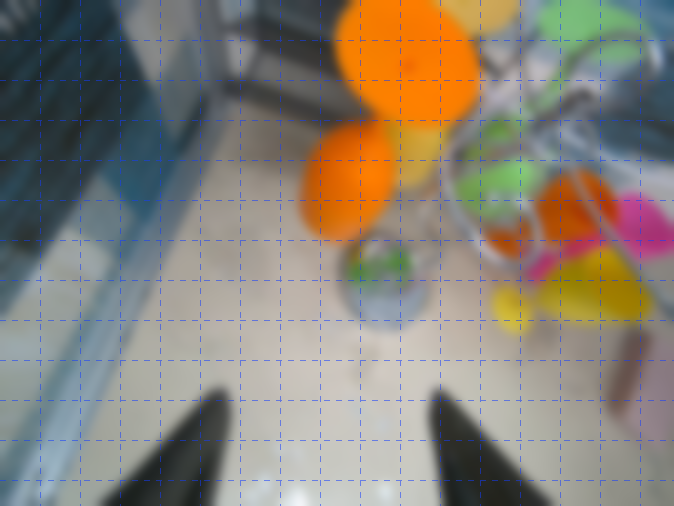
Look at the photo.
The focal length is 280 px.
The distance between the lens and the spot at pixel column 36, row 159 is 10 in.
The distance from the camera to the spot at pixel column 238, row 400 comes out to 15 in.
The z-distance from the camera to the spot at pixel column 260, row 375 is 15 in.
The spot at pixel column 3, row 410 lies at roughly 12 in from the camera.
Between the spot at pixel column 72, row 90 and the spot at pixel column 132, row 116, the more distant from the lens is the spot at pixel column 132, row 116.
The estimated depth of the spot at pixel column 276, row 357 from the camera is 16 in.
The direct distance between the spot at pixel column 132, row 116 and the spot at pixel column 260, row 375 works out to 14 in.
